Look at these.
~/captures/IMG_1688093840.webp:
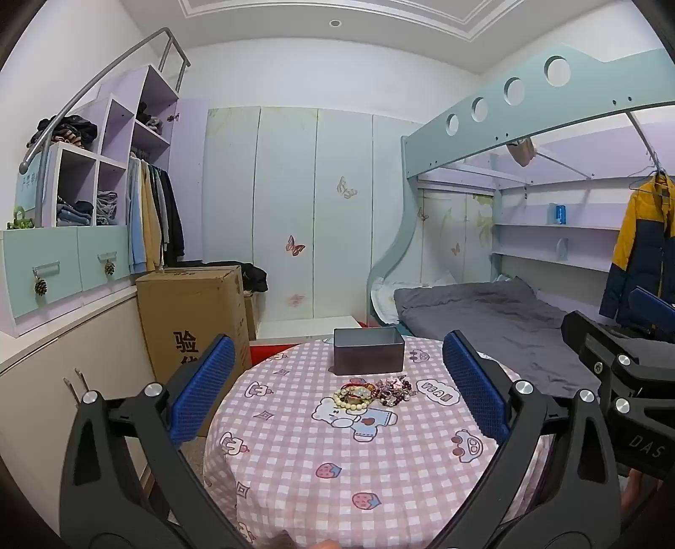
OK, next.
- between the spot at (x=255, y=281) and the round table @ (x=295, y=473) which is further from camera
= spot at (x=255, y=281)
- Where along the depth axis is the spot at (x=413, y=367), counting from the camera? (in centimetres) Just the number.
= 50
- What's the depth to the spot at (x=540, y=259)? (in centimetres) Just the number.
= 141
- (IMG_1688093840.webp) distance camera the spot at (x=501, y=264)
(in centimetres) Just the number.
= 196
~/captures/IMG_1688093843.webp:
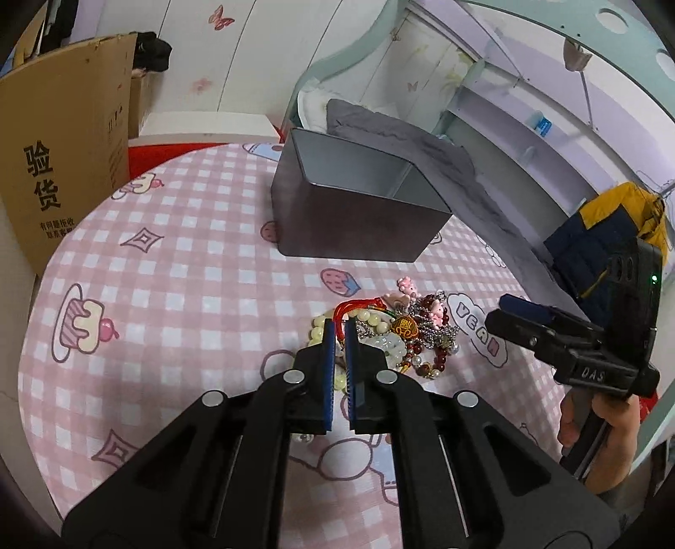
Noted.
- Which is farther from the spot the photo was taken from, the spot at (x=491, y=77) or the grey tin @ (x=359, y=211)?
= spot at (x=491, y=77)
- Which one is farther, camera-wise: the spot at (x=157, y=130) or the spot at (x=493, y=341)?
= spot at (x=157, y=130)
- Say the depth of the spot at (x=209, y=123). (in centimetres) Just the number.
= 93
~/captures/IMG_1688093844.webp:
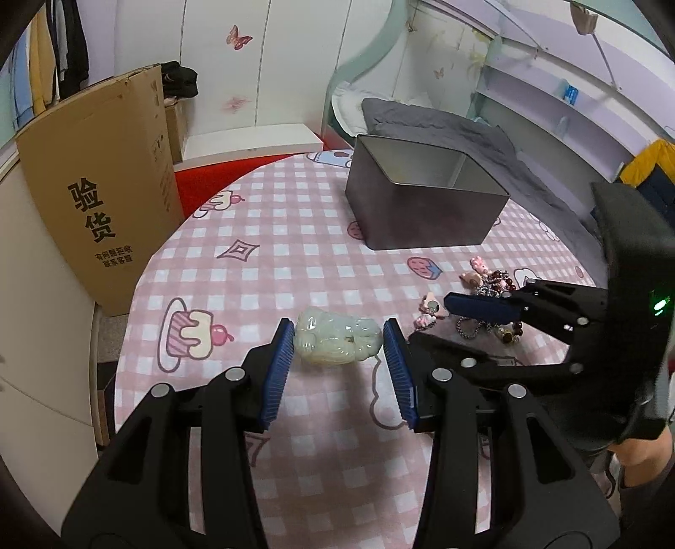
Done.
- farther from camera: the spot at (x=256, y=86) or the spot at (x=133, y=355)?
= spot at (x=256, y=86)
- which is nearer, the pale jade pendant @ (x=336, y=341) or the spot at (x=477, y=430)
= spot at (x=477, y=430)
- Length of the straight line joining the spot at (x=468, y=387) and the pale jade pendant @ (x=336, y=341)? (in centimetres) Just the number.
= 6
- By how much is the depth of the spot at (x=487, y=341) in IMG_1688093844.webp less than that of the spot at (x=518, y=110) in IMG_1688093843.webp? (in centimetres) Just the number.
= 102
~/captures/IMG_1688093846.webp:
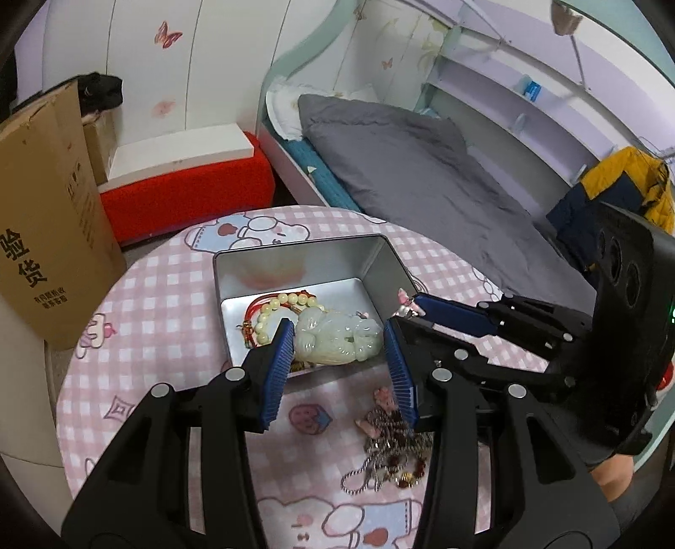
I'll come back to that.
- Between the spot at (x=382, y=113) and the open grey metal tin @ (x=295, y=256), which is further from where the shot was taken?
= spot at (x=382, y=113)
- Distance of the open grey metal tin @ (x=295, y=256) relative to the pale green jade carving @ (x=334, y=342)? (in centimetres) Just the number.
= 10
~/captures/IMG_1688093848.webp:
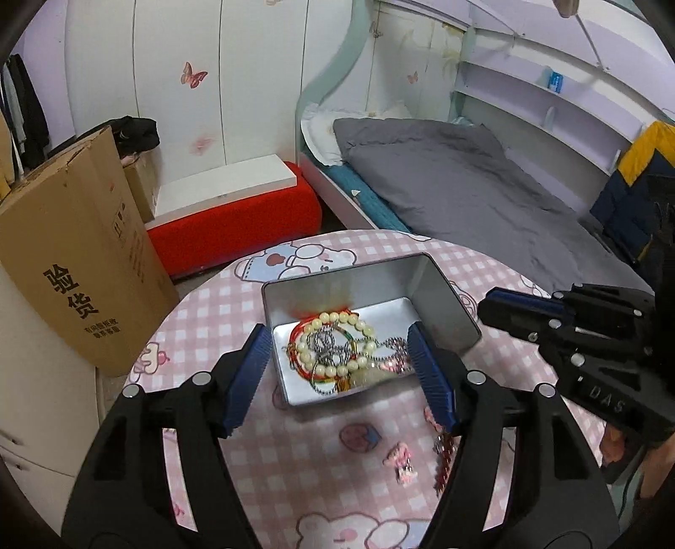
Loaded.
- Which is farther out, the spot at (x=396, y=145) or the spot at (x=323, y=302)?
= spot at (x=396, y=145)
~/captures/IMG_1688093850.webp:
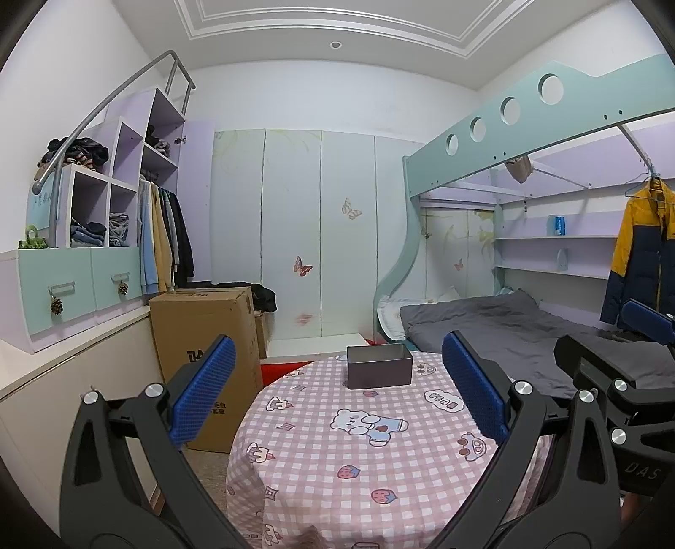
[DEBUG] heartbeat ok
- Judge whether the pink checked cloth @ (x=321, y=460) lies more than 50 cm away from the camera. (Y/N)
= N
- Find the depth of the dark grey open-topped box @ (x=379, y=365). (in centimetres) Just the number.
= 51
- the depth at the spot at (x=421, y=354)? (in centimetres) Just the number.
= 67
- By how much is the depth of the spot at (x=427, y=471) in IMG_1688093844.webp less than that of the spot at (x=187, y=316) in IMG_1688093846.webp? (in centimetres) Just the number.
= 8
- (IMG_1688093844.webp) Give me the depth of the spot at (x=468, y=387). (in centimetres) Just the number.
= 7
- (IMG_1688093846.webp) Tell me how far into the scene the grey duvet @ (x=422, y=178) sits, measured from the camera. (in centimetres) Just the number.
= 92
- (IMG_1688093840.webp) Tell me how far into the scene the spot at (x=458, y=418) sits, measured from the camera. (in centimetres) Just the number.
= 32
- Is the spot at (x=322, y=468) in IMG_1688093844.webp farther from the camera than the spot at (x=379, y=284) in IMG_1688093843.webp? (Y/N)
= N
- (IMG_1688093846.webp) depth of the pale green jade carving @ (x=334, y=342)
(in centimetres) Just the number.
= 12
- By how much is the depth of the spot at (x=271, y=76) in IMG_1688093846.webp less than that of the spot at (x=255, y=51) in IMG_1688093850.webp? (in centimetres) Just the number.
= 49
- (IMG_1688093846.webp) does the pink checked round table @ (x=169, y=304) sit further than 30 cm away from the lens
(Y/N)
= N
